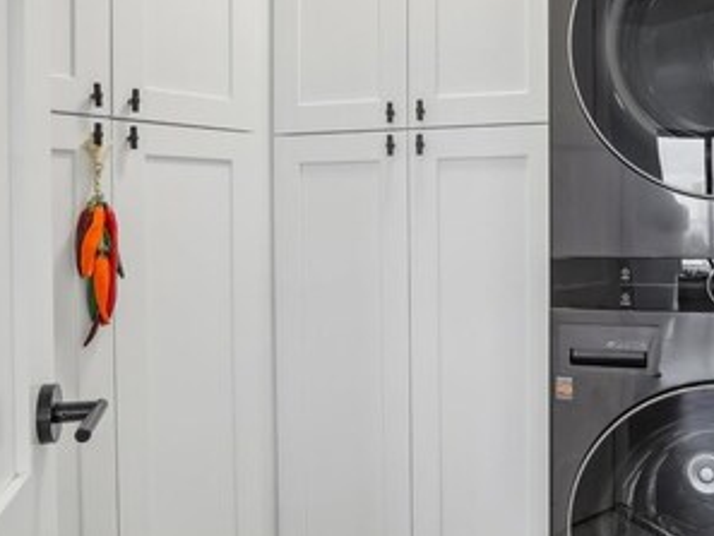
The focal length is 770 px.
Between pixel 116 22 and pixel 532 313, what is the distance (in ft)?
3.63

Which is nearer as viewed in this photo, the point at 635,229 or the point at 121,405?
the point at 635,229

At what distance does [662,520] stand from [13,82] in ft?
3.80

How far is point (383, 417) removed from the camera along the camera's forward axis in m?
1.94

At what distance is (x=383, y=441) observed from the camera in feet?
6.39

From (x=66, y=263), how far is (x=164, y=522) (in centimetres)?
64

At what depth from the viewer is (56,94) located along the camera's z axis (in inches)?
62.5

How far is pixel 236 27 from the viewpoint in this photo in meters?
1.94

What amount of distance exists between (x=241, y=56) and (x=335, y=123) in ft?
0.93

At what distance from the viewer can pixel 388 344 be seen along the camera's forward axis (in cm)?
193

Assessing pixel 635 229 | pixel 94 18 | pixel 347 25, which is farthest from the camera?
pixel 347 25

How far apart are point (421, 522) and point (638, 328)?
88 centimetres

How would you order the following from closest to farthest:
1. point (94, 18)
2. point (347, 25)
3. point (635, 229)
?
point (635, 229)
point (94, 18)
point (347, 25)

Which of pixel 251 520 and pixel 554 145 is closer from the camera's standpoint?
pixel 554 145

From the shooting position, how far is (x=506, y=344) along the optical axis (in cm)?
180

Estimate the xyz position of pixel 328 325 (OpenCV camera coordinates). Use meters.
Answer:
(-0.06, 0.14, 2.00)

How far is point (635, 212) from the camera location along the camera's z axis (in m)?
1.29

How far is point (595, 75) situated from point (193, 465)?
1.26 meters

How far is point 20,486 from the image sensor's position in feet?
2.54

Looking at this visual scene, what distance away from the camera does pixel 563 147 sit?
135 cm

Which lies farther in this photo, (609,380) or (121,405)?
(121,405)

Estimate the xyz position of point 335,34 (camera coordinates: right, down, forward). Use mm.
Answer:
(-49, -595, 1962)

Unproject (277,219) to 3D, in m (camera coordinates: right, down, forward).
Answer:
(-0.20, -0.13, 2.04)
